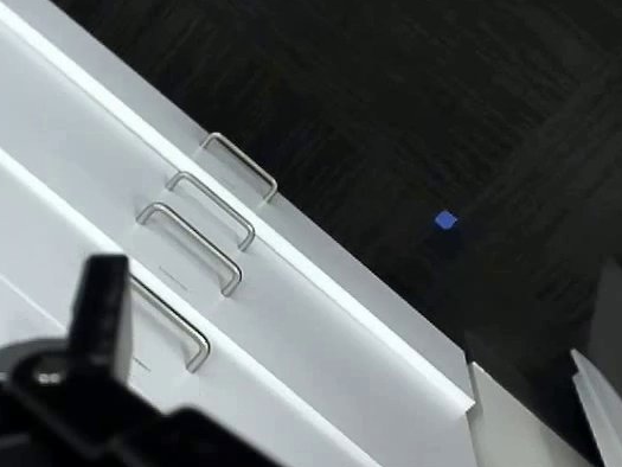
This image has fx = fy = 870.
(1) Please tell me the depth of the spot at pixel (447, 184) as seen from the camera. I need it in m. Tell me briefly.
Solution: 1.24 meters, roughly.
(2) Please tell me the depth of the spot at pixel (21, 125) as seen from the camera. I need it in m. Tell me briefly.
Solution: 0.78 meters, roughly.
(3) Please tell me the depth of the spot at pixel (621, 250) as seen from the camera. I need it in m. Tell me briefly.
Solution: 1.25 meters, roughly.
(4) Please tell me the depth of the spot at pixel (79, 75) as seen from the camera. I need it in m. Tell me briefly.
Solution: 0.97 meters, roughly.
